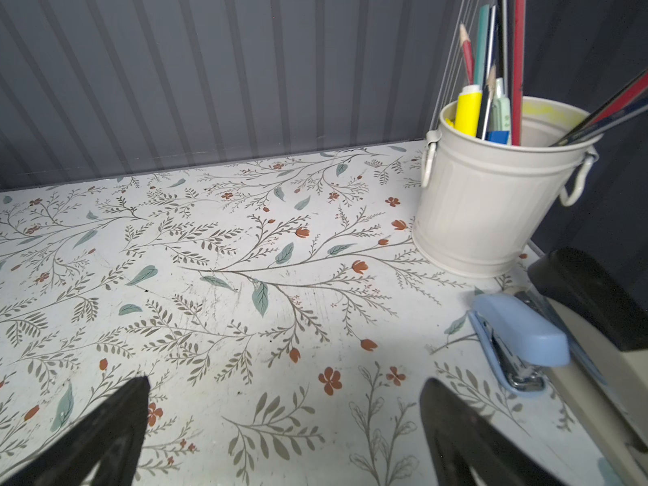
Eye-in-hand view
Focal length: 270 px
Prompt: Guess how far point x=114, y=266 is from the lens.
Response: Depth: 271 mm.

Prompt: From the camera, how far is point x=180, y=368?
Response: 202 mm from the camera.

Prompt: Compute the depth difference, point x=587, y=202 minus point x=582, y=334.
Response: Roughly 102 mm farther from the camera.

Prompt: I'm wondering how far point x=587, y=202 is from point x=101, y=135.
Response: It comes to 622 mm.

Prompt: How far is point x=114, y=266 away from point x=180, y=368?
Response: About 153 mm.

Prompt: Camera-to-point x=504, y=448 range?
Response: Depth: 72 mm.

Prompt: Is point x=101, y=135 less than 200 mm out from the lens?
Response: no

